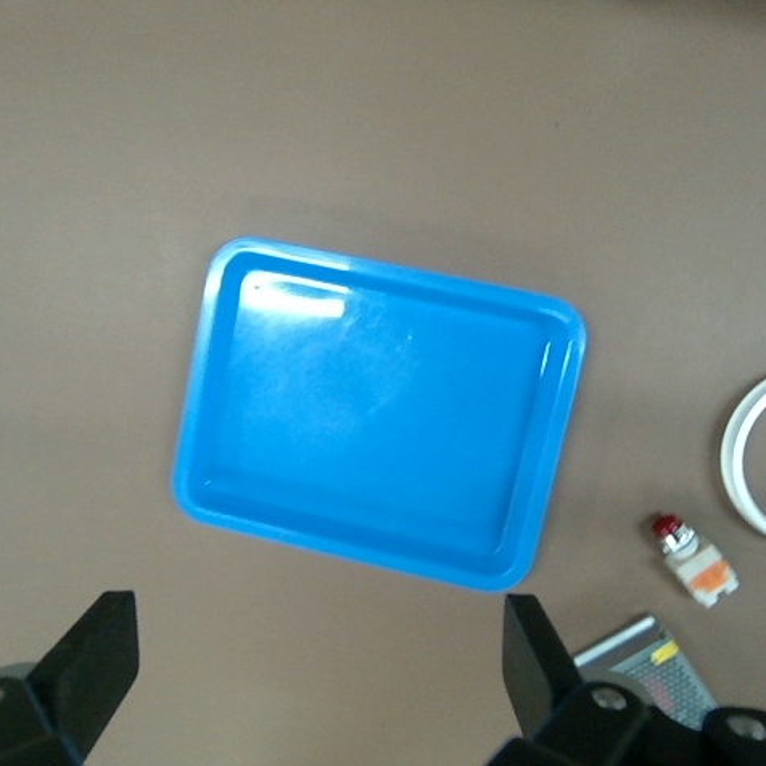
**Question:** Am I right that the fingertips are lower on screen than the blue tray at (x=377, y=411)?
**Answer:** Yes.

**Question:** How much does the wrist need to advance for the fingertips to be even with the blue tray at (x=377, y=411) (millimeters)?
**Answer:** 415 millimeters forward.

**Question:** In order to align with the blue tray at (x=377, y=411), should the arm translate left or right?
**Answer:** The blue tray at (x=377, y=411)? right.

